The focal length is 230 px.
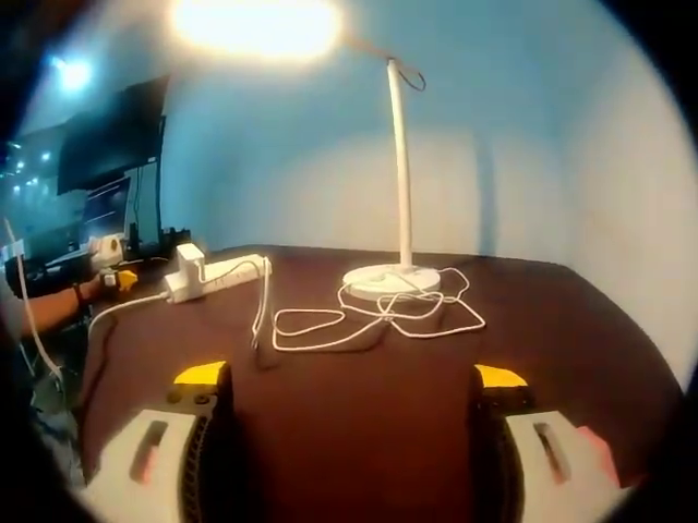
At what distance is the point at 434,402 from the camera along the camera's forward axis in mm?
114

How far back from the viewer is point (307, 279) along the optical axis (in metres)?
0.392

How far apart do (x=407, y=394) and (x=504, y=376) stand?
6.6 centimetres

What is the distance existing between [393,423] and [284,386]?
0.077 meters

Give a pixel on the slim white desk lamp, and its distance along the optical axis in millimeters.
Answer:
[401,175], 323 millimeters

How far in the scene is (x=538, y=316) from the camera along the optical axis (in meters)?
0.192

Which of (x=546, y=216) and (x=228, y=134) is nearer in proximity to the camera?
(x=546, y=216)

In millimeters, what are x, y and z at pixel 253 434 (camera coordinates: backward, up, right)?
(-93, -94, -54)

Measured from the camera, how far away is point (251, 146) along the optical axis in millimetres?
887

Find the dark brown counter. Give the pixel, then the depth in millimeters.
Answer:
(360, 403), 121 millimeters

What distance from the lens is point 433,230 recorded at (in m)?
0.576

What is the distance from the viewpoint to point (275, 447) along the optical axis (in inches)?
3.39

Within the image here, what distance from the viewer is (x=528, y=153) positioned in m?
0.391

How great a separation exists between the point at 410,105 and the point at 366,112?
13.9 centimetres

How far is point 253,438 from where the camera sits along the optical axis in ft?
0.294

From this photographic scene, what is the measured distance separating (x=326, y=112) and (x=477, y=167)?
1.694ft

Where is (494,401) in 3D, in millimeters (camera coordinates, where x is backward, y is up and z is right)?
(-64, -53, 55)

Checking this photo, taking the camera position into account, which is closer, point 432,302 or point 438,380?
point 438,380

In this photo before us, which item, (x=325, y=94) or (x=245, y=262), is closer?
(x=245, y=262)
